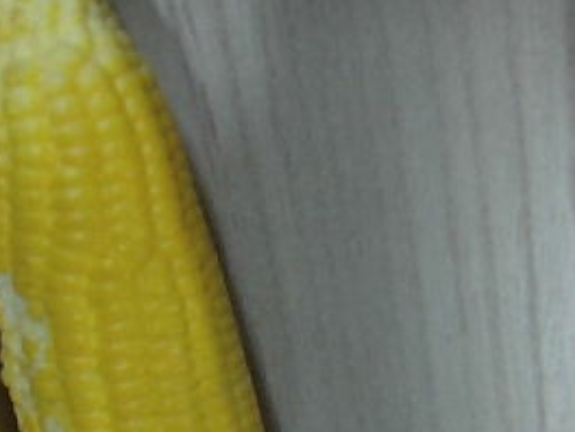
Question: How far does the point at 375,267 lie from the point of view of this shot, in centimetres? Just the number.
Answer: 22.1

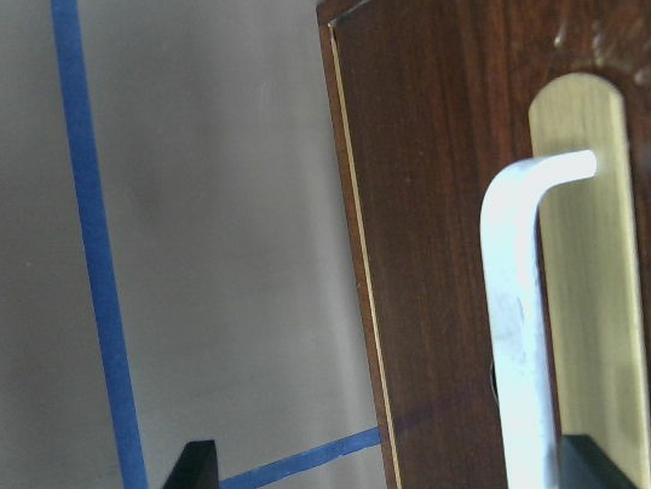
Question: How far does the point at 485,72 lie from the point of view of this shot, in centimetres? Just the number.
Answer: 18.6

